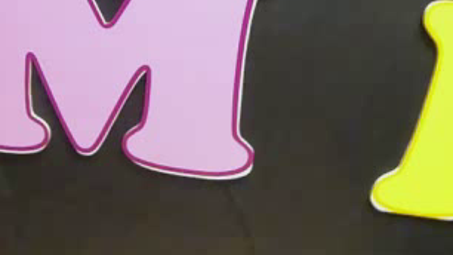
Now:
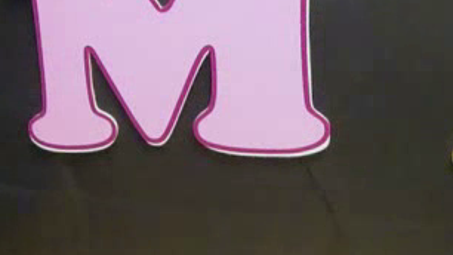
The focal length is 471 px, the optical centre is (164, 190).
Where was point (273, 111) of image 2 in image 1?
[200, 135]
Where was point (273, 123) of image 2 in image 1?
[199, 146]
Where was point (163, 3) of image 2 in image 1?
[107, 19]
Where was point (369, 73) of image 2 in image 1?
[298, 106]
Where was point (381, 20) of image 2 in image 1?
[318, 56]
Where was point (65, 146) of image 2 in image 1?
out of view
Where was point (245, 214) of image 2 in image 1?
[162, 226]
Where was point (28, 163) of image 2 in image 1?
out of view
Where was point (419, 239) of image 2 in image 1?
out of view
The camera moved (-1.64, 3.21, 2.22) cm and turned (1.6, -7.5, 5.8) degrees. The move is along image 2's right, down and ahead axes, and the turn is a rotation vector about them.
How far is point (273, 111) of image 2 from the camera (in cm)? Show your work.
Same point in image 1: (200, 135)
Lens distortion: too large to triangulate
Estimated depth ≈ 49.3 cm
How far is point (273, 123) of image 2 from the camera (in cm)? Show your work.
Same point in image 1: (199, 146)
Lens distortion: too large to triangulate
Estimated depth ≈ 50.0 cm
